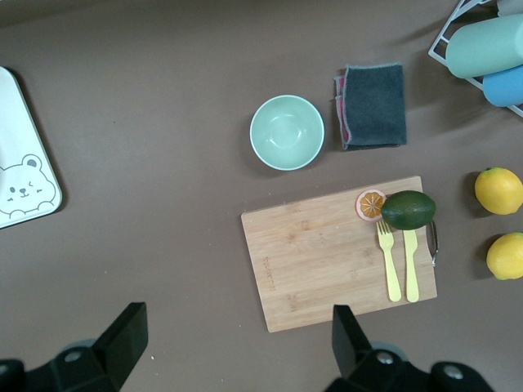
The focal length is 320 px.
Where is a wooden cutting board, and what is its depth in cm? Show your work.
Pixel: (335, 250)
Endpoints: (329, 194), (355, 313)
Size in the image = √((355 − 329)² + (313 − 194)²) = 122 px
True size ≈ 23.3 cm
Distance = focal length × true size ÷ size in the image = 320 × 23.3 ÷ 122 = 61.1 cm
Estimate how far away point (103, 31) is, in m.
0.540
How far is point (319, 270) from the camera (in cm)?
58.5
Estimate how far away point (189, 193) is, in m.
0.579
